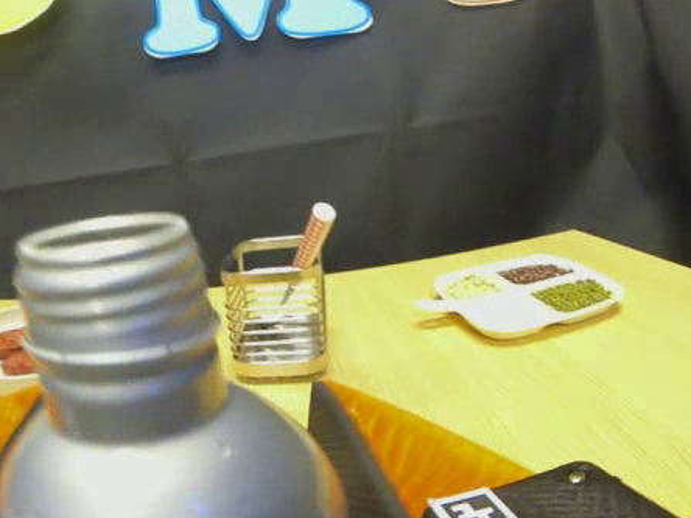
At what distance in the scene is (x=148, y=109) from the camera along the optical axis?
0.614m

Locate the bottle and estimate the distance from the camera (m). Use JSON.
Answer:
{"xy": [170, 500], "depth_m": 0.071}

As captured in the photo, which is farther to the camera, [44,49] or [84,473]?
[44,49]

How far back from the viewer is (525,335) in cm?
37.6

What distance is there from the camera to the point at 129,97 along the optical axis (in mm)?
605

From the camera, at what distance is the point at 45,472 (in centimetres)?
7.3

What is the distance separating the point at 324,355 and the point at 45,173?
1.673 ft

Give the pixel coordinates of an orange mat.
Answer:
[422, 461]

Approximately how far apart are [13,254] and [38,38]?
1.213 ft

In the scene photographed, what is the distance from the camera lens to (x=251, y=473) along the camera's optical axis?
8.0 cm

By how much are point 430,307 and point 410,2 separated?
0.509 meters

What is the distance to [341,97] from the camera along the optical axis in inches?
26.05

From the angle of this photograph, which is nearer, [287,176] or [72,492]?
[72,492]

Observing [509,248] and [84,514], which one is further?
[509,248]

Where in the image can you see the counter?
(624, 406)

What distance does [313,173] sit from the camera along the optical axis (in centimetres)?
67.6

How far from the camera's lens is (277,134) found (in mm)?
655

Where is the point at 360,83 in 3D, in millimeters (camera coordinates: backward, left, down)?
(-663, -31, -270)

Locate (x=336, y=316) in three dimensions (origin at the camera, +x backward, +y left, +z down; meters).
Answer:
(-0.461, 0.006, 0.059)

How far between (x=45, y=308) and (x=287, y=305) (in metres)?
0.295
